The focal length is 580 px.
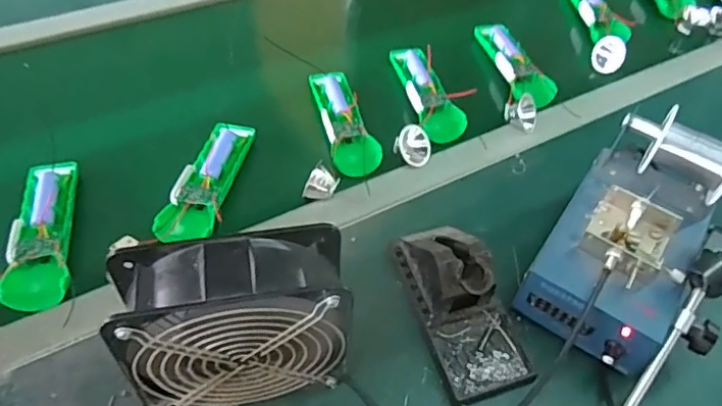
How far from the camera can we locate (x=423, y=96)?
2.148 ft

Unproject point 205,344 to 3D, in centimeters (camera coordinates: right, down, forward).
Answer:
(-9.6, 8.7, 36.2)

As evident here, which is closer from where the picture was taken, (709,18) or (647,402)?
(647,402)

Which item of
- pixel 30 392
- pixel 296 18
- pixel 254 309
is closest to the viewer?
pixel 254 309

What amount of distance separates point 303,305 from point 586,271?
23.8cm

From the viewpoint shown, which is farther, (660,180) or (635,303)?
(660,180)

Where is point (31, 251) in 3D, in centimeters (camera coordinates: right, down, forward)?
(-27.4, 4.0, 49.5)

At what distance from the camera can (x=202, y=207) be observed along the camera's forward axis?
1.816 feet

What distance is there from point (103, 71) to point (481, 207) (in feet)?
1.445

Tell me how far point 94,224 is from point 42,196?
1.93 inches

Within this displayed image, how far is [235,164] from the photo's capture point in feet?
1.945

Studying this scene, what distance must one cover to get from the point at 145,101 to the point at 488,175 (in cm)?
39.5

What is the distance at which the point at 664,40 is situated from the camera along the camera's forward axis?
80.5 cm

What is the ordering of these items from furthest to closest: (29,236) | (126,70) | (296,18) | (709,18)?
(296,18) → (709,18) → (126,70) → (29,236)

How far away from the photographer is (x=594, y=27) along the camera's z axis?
2.501ft

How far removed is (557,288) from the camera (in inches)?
17.85

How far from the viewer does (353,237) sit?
1.801 ft

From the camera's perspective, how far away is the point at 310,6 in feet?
2.935

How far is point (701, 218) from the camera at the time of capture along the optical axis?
0.493m

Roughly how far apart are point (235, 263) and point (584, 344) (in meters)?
0.287

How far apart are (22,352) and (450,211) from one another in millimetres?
386

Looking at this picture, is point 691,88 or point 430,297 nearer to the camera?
point 430,297

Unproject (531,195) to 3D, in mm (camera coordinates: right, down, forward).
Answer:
(177, -8, 593)
